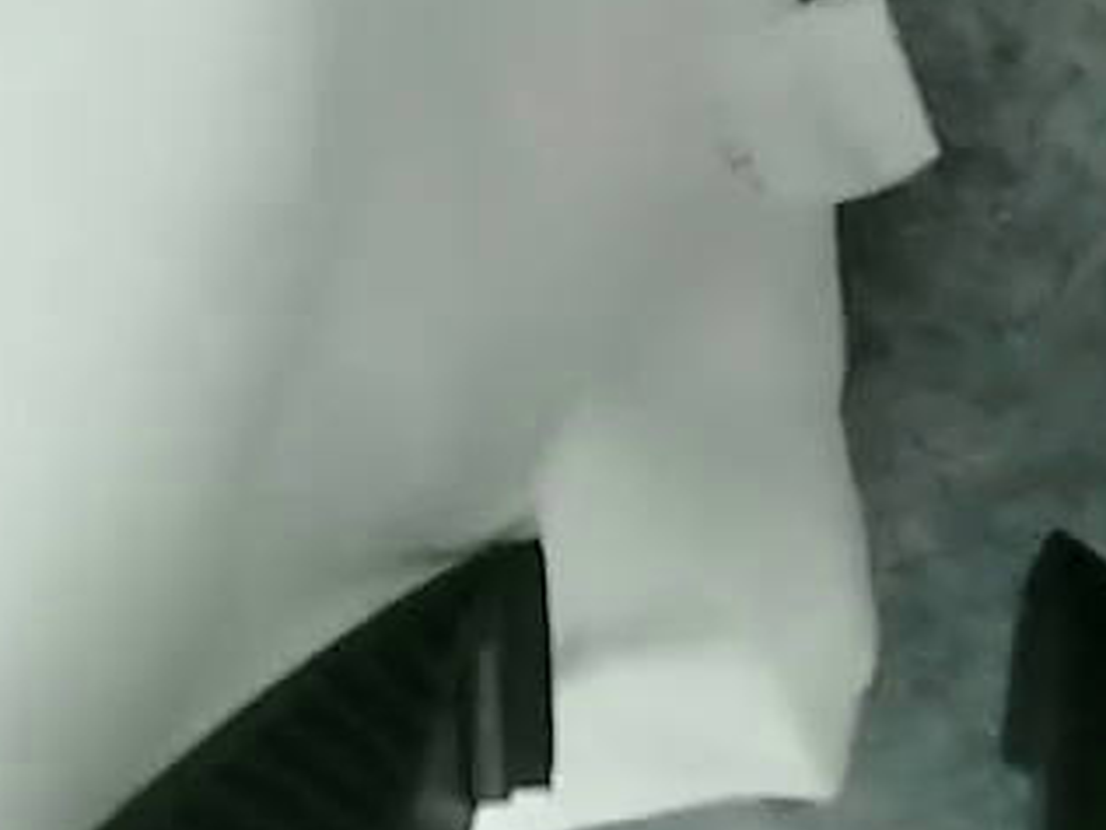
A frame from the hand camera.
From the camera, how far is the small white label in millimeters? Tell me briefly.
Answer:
That's 135 mm.
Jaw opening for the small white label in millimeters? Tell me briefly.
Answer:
Looks like 18 mm.
